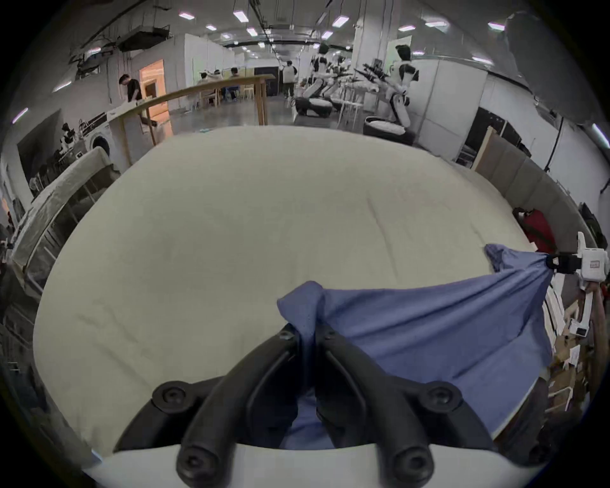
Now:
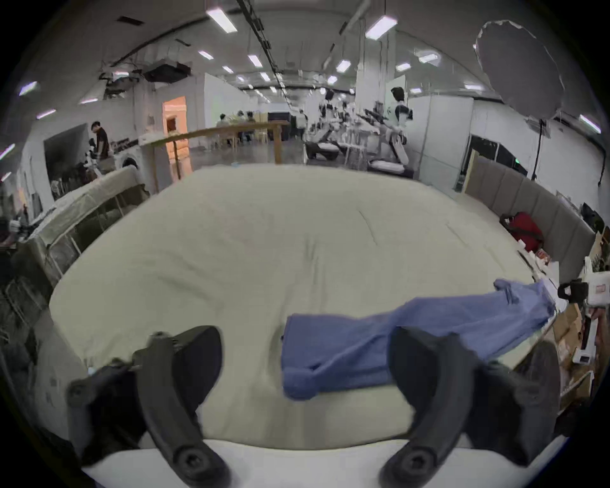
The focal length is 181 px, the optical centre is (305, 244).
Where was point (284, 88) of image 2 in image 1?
[273, 42]
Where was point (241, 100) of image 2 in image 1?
[226, 57]
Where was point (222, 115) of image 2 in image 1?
[203, 74]
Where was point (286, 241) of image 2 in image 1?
[256, 278]
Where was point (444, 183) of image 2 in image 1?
[447, 151]
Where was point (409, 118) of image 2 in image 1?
[414, 79]
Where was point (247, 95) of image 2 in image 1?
[232, 51]
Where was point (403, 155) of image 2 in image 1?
[405, 116]
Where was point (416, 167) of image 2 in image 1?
[416, 130]
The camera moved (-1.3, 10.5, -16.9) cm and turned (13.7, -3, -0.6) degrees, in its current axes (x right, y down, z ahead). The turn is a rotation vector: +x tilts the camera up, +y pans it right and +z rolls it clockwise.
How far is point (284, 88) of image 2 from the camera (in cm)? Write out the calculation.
In image 1: (273, 42)
Lens distortion: too large to triangulate
Estimated depth ≈ 541.0 cm
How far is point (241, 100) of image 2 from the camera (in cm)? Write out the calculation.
In image 1: (226, 57)
Lens distortion: too large to triangulate
Estimated depth ≈ 533.0 cm
